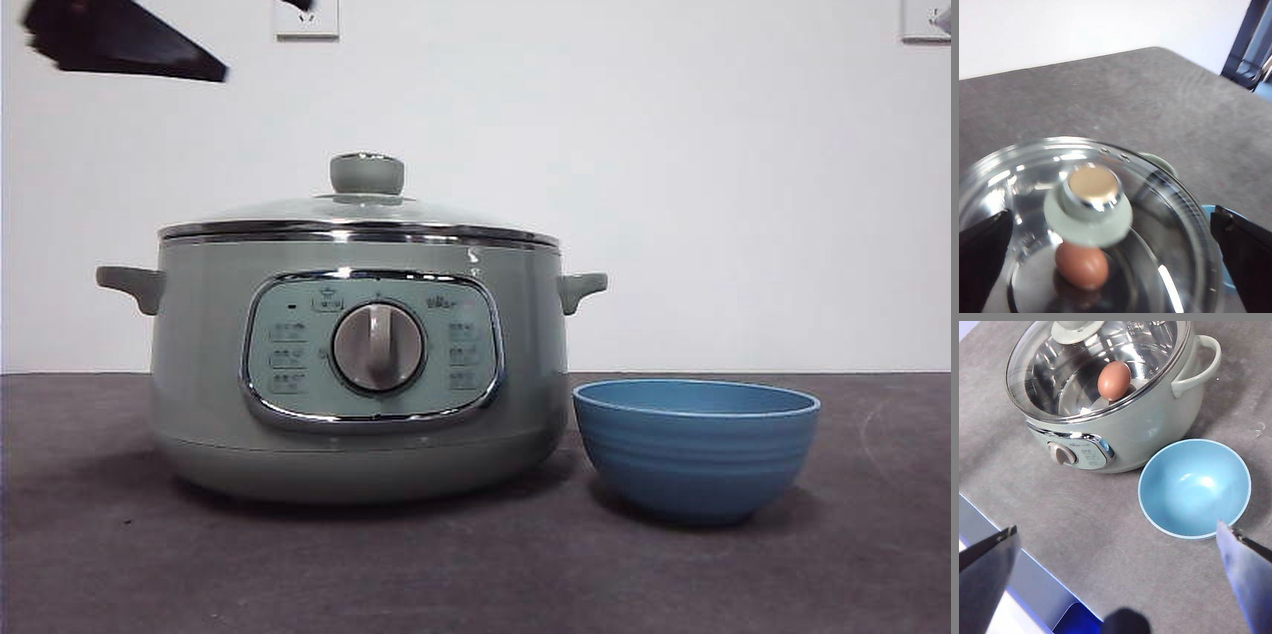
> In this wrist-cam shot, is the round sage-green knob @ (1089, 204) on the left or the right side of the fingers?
left
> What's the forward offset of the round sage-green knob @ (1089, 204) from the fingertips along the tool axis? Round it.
3 in
